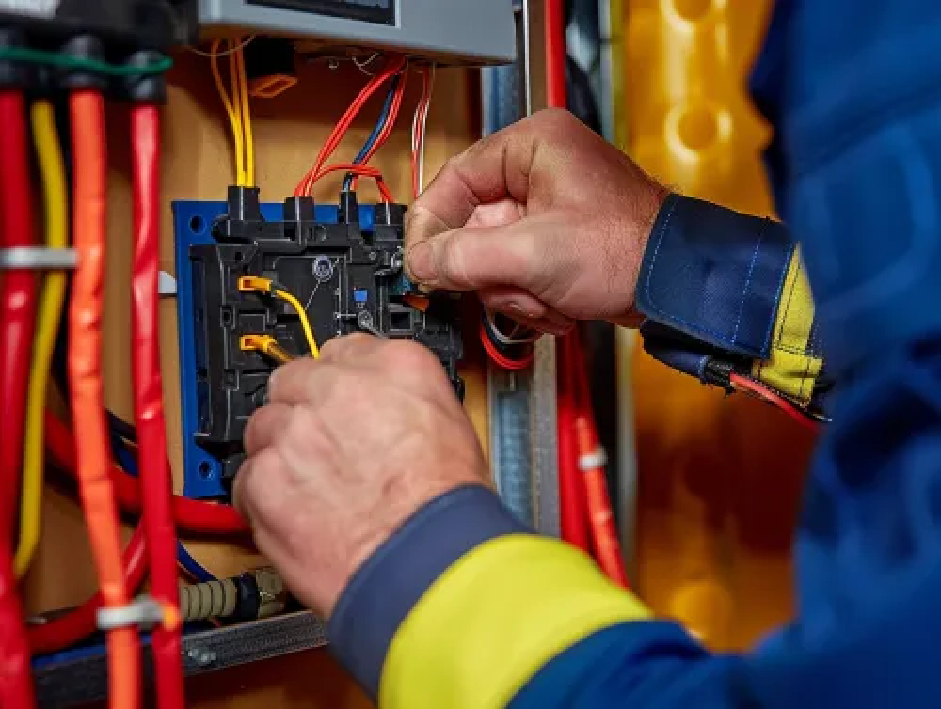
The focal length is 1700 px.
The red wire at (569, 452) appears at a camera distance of 1063 millimeters.
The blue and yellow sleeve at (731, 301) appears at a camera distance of 984 millimeters.
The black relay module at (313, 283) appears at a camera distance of 951 millimeters.
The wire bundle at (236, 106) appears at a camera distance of 938 millimeters.
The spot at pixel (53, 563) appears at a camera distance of 889 millimeters.
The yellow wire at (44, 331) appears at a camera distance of 822 millimeters.
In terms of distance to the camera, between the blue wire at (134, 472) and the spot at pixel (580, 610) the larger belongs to the blue wire at (134, 472).
